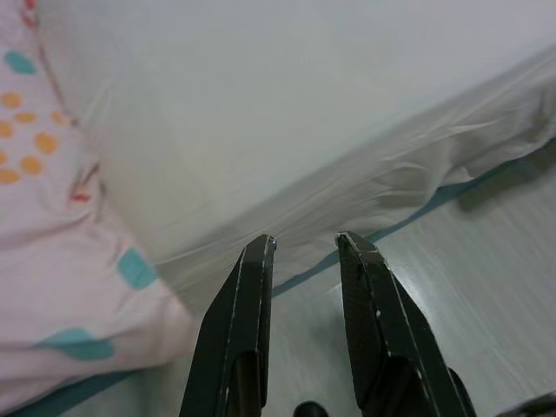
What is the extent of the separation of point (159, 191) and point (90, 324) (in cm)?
16.1

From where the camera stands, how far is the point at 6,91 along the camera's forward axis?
351mm

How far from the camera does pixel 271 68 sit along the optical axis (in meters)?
0.457

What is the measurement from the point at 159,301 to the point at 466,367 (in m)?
0.664

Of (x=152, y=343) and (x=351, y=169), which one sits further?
(x=351, y=169)

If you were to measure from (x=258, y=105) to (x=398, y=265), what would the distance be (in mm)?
520

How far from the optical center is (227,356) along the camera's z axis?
2.65 inches

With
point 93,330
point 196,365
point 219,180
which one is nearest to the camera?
point 196,365

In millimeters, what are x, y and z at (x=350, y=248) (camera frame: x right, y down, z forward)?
(19, 11, 97)

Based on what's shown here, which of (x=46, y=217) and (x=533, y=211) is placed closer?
(x=46, y=217)

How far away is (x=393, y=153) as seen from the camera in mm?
432

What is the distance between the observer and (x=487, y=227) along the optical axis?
2.691 feet

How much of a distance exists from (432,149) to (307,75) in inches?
7.41

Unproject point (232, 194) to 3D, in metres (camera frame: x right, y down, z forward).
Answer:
(-0.054, -0.013, 0.392)

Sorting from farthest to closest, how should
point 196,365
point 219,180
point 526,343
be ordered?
point 526,343, point 219,180, point 196,365

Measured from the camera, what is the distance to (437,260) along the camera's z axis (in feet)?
2.579

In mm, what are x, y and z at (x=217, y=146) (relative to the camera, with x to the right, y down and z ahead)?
(-74, -70, 415)

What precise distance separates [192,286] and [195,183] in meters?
0.125

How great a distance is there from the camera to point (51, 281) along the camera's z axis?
282mm

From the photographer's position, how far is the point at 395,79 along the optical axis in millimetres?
436

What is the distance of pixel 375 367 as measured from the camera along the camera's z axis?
0.072m

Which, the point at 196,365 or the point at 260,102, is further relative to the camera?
the point at 260,102

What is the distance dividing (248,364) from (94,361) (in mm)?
271
